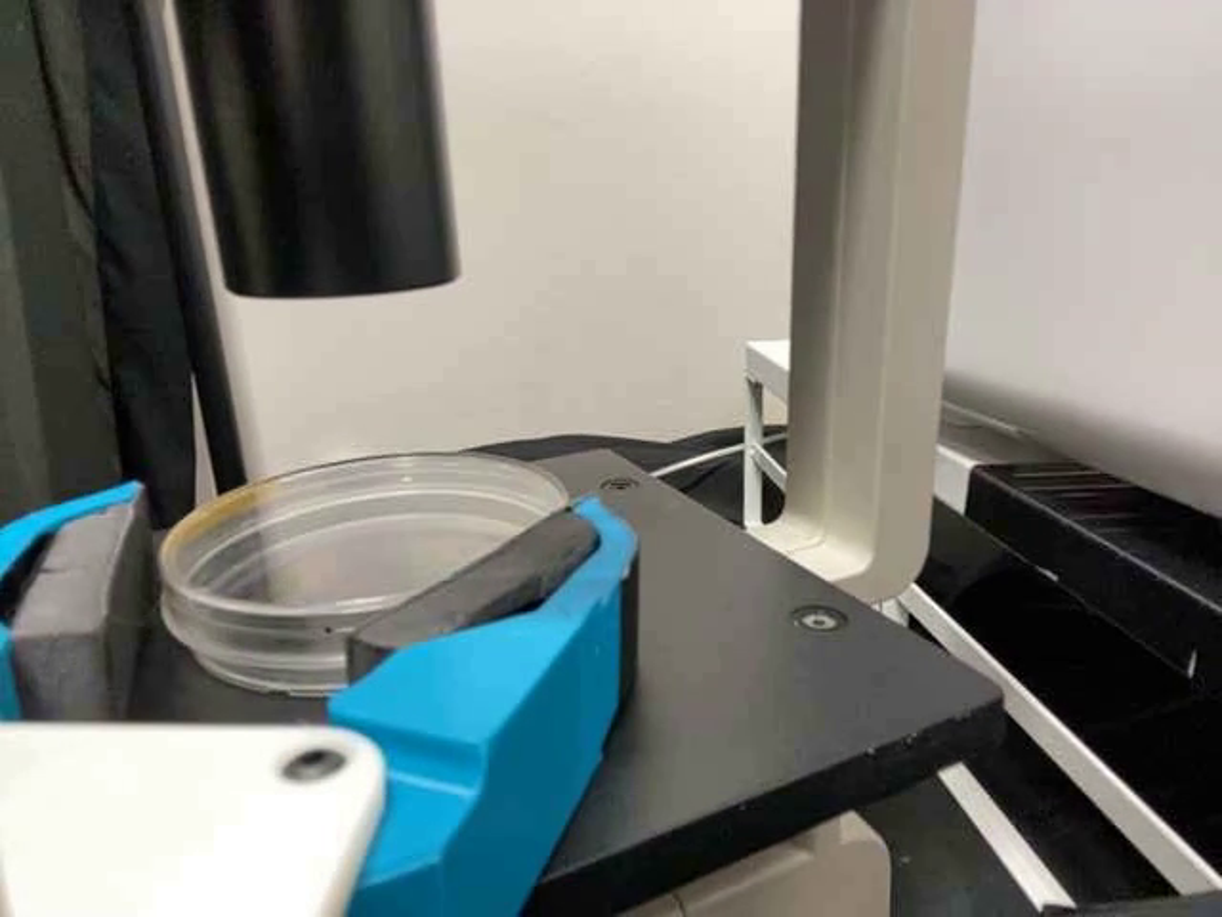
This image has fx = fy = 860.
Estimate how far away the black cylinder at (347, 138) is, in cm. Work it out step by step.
Physical size ≈ 4.1 cm
Edges: (202, 153), (441, 130)
Size in the image = √((441 − 202)² + (153 − 130)²) = 240 px
Depth = focal length × physical size / size in the image = 860 × 4.1 / 240 = 14.7 cm
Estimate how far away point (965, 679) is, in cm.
17.0
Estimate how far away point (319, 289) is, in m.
0.15
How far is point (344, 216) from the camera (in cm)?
14.7
